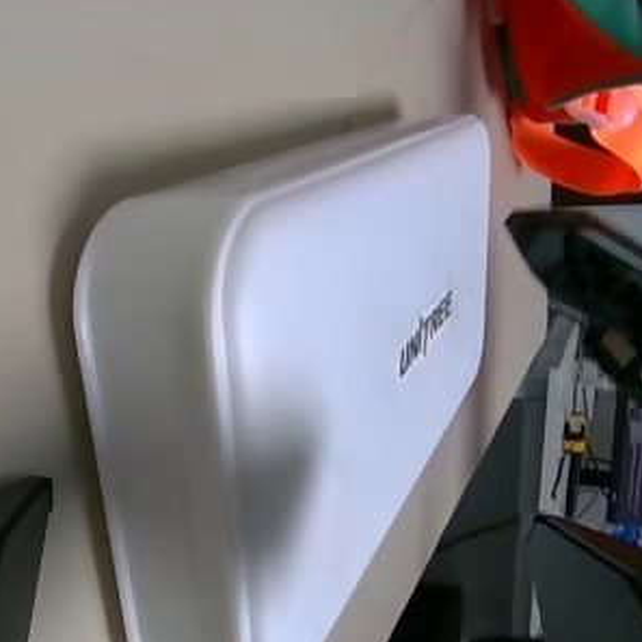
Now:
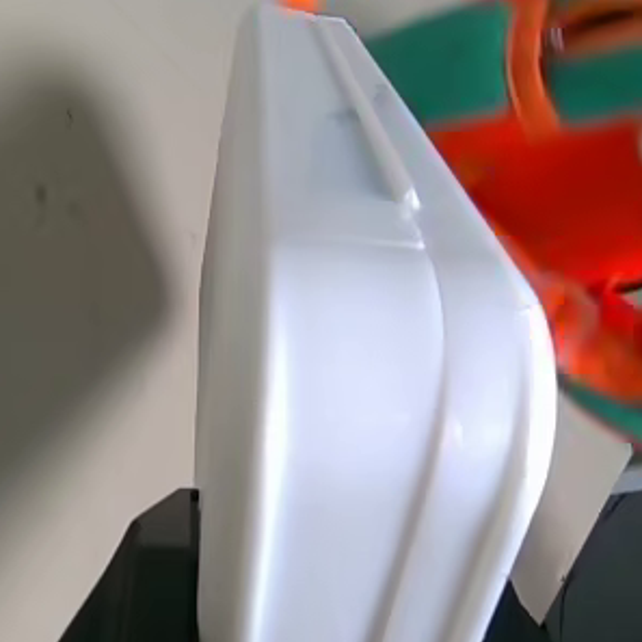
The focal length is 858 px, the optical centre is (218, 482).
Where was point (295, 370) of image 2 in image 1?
moved
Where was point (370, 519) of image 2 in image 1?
moved
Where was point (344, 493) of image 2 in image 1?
moved
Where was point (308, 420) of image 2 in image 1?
moved
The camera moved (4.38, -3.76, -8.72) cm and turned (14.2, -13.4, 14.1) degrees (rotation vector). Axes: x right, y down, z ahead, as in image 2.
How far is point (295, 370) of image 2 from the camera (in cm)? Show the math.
Same point in image 1: it moved, so can't triangulate
Depth by eye ≈ 6.5 cm
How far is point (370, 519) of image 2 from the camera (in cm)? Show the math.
Same point in image 1: it moved, so can't triangulate
Depth by eye ≈ 7.0 cm
